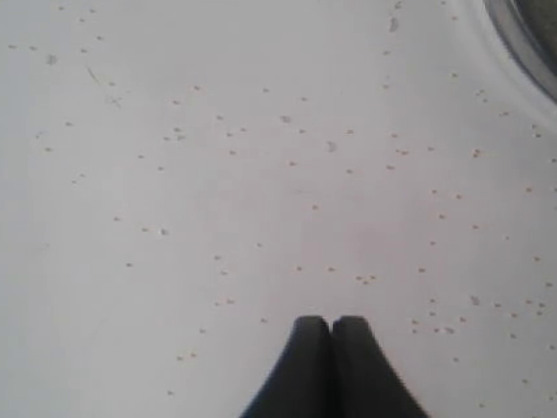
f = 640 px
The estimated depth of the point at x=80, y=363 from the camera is 29.4 centimeters.
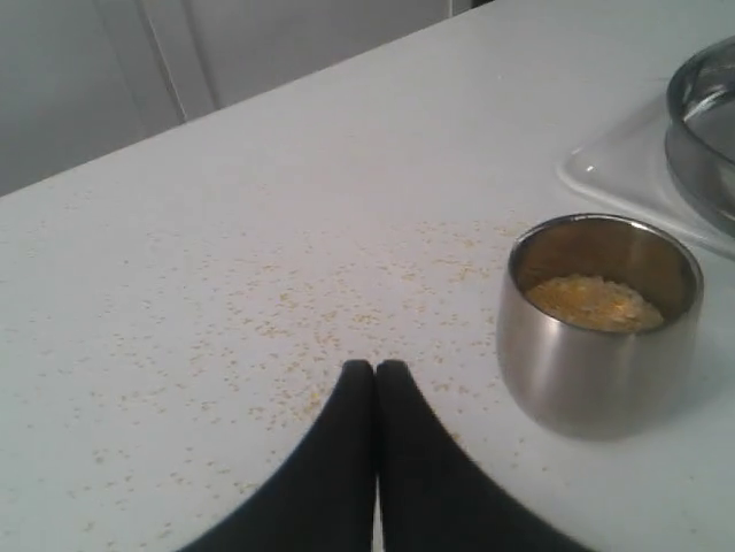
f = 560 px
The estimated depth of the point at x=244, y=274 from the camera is 35.7 centimeters.
